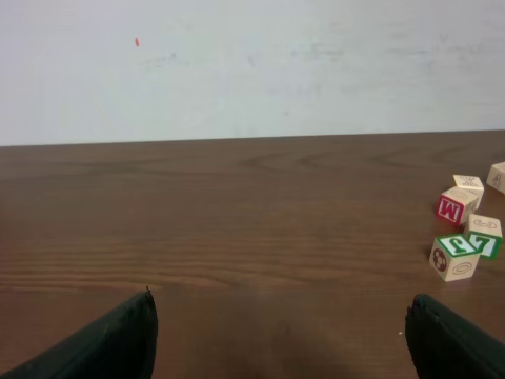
approach-axis distance from fingertips to the green-faced cube at (459, 256)	0.18 m
side shift to align with the green-faced cube at (459, 256)	Right: 0.16 m
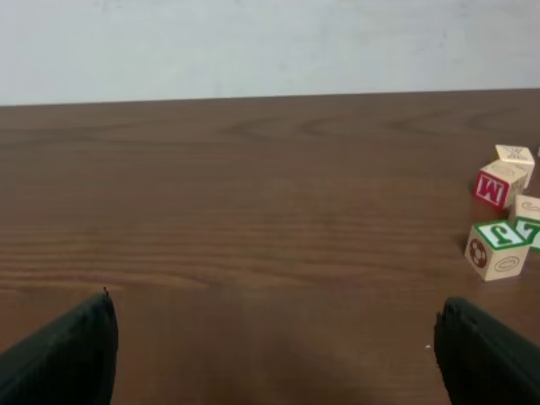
approach-axis distance from fingertips to the green-faced cube at (504, 248)	0.18 m
side shift to align with the green-faced cube at (504, 248)	Right: 0.16 m
